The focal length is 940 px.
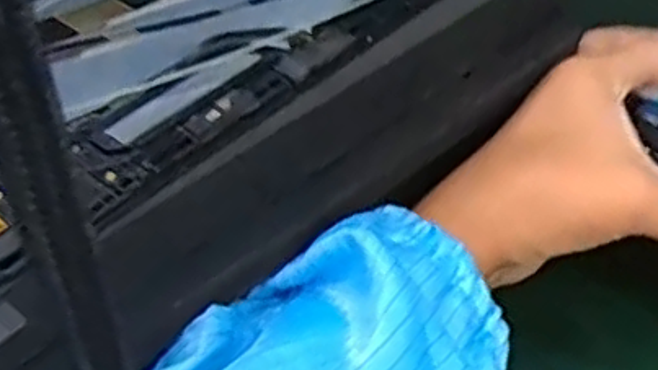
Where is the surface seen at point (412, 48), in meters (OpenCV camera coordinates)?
(0.024, -0.039, 0.267)

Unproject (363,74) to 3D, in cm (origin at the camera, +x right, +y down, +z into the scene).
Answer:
(0.9, -3.1, 25.7)

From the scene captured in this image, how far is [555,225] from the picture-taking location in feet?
0.942

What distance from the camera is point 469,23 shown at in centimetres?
28.2

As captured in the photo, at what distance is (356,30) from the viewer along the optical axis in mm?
265

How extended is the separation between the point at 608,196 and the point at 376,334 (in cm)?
9.5

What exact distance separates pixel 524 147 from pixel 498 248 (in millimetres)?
34

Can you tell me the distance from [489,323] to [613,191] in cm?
5.5

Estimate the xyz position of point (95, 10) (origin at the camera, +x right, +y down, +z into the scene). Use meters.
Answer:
(-0.069, -0.052, 0.275)

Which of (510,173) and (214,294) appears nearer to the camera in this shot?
(214,294)

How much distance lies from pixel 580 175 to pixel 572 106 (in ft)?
0.088

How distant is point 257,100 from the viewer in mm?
242

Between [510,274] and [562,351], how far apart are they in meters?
0.051

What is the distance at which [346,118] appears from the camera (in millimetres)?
261

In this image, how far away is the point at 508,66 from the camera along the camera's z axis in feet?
1.031

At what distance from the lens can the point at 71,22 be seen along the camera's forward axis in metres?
0.275

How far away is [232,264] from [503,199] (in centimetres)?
8.5

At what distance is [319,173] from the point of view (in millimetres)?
267

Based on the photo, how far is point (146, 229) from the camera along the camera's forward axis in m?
0.224
